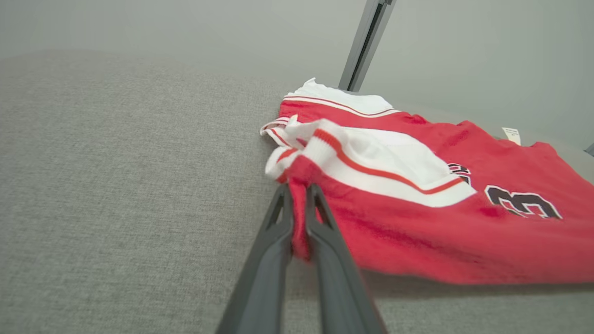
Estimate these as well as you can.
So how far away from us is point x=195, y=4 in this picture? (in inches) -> Somewhere near 22.8 inches.
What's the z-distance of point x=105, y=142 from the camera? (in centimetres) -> Somewhere near 19.4 centimetres.
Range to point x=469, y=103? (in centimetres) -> Roughly 75.0 centimetres from the viewpoint.
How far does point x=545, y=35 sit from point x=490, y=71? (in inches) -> Best guess: 6.0 inches.
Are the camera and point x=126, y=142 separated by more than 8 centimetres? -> Yes
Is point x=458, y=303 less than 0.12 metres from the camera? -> No
